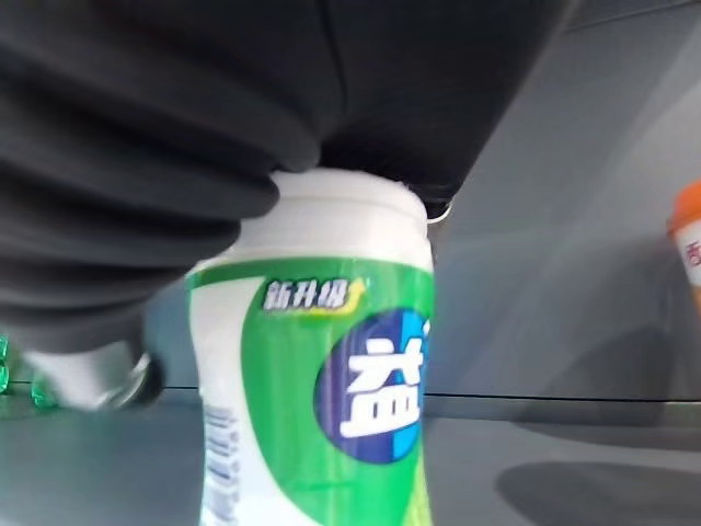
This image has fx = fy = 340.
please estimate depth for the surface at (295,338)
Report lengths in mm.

68

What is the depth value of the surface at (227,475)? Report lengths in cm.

7

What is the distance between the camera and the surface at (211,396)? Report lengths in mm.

73

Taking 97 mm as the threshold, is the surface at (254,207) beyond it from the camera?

no

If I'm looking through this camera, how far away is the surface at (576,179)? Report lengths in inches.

11

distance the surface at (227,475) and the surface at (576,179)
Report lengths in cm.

31

